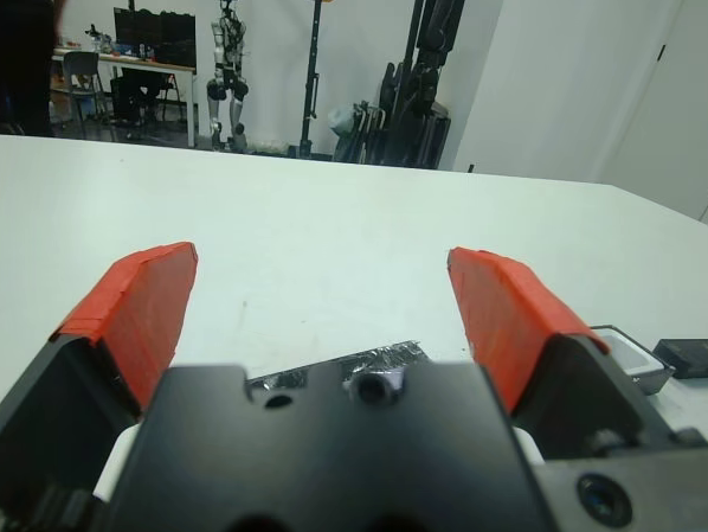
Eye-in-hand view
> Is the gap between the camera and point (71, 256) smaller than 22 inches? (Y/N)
Y.
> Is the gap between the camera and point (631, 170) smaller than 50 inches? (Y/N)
N.
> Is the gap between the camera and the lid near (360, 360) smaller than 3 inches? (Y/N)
N.
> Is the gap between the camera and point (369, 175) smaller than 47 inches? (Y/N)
Y.
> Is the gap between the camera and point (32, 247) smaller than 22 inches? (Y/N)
Y.
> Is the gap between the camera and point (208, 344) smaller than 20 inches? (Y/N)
Y.
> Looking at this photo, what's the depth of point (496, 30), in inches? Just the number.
93.3
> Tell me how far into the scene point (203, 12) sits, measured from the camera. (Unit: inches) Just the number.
96.9
